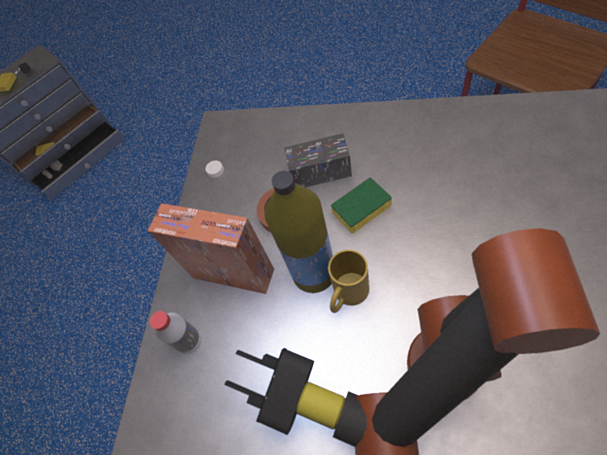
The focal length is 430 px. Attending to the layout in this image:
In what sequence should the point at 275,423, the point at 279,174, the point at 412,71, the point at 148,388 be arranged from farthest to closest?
the point at 412,71 > the point at 148,388 > the point at 275,423 > the point at 279,174

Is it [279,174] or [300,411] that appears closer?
[279,174]

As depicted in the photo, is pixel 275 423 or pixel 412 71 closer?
pixel 275 423

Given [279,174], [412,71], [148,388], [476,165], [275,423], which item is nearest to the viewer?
[279,174]

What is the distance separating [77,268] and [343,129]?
5.349 feet

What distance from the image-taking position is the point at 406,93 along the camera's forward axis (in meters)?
2.276

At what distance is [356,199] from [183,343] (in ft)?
1.421

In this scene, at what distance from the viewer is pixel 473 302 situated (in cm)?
46.1

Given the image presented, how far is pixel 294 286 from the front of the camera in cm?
83.5

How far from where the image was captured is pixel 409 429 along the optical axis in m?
0.558

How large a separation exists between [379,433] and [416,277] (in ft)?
1.000

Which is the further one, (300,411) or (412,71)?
(412,71)

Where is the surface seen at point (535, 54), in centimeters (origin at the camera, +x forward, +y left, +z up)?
(164.5, -89.6, 66.7)

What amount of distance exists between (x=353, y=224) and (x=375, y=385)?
0.987 feet

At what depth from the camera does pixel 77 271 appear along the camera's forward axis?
80.53 inches

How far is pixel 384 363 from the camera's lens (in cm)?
73.6

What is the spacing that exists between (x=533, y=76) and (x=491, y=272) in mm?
1482

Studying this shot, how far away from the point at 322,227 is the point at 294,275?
15.2cm

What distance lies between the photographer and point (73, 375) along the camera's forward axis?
1.784 meters

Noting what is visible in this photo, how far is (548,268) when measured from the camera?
15.58 inches

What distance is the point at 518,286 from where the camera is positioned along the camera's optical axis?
39.8 cm

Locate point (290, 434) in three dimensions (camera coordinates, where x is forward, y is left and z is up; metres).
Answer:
(0.704, 0.022, -0.343)

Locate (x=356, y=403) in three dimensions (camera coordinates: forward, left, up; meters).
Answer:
(0.630, -0.079, -0.261)
